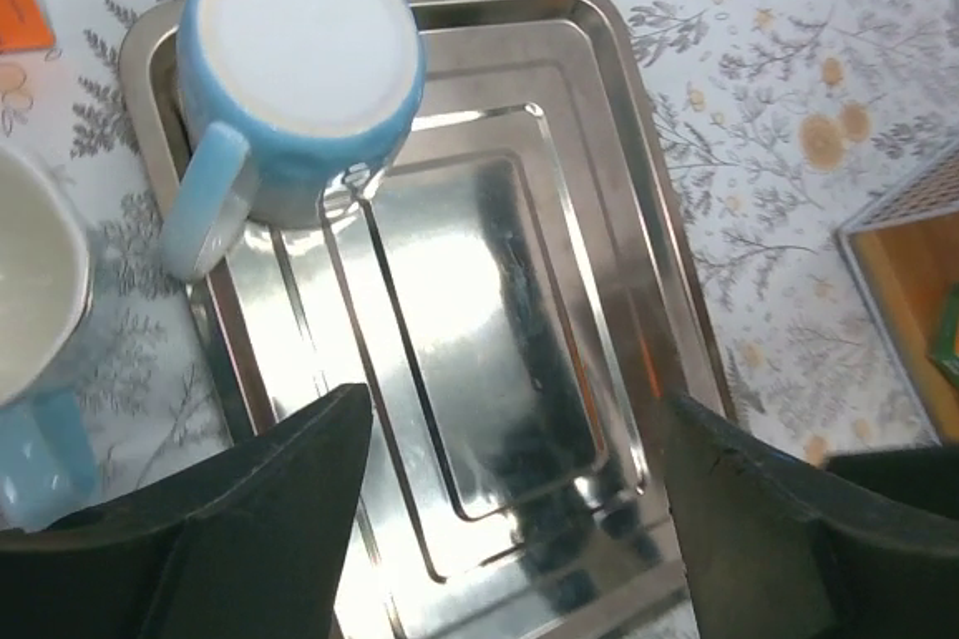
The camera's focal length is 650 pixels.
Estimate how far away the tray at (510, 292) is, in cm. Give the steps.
True span ≈ 25.8 cm
Opposite edges: (225, 411), (691, 266)
Apparent span = √((691 − 225)² + (411 − 266)²) = 488 px
Distance from the camera = focal length × true span ÷ apparent span = 650 × 25.8 ÷ 488 = 34.4 cm
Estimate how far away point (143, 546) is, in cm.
6.1
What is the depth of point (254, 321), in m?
0.285
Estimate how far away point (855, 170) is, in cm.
45.7
